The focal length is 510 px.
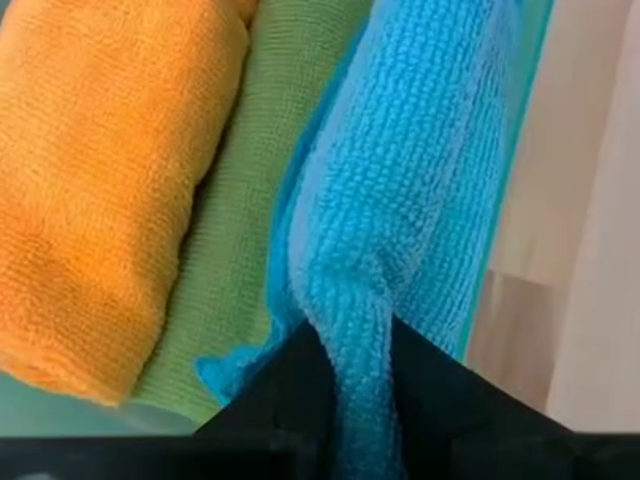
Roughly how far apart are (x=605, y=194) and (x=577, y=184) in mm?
10

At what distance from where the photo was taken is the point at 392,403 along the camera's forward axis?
0.257 ft

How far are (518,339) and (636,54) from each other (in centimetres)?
11.8

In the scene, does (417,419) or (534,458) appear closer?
(534,458)

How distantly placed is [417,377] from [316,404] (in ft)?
0.055

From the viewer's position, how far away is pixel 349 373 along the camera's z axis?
0.082m

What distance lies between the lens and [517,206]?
0.186 m

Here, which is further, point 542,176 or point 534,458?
point 542,176

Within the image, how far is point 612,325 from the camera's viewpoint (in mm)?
174

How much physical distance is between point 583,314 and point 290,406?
5.68 inches

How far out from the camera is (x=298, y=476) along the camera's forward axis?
0.115 ft

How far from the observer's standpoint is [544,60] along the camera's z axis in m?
0.199

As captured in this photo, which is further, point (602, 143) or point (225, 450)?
point (602, 143)

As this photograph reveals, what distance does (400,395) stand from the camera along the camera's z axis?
0.076 meters

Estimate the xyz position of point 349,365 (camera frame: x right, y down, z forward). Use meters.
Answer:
(0.005, 0.020, 0.083)

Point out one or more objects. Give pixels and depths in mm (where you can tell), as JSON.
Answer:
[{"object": "green roll", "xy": [247, 192], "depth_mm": 147}, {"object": "orange roll", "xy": [72, 176]}, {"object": "sky-blue rolled towel", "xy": [406, 192]}]

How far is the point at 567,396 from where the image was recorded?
0.170 m

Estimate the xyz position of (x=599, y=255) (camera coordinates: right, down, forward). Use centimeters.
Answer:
(9.6, 0.6, 18.0)
